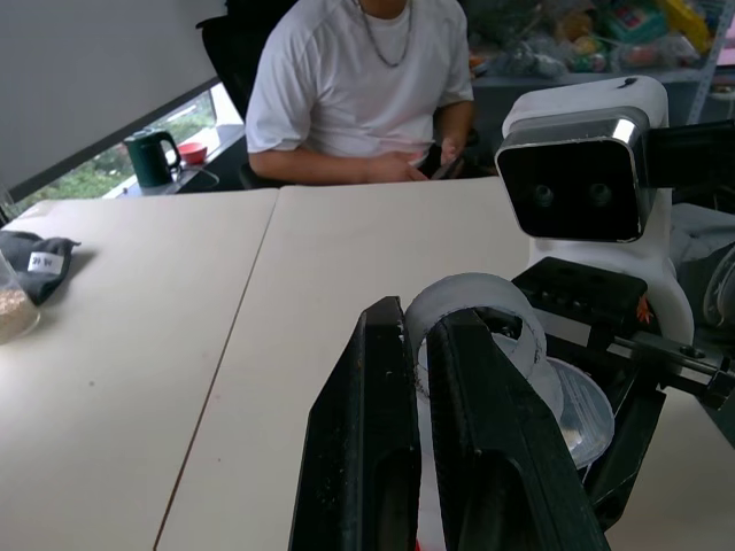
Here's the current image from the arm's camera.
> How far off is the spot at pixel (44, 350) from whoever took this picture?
Around 424 millimeters.
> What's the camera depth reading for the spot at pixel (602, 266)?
Around 162 millimeters.
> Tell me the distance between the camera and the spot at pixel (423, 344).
Around 93 millimeters.
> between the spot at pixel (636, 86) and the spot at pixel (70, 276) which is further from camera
The spot at pixel (70, 276).
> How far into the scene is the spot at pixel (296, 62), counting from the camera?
Around 868 millimeters.
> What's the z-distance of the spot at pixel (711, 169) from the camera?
Around 123 millimeters.
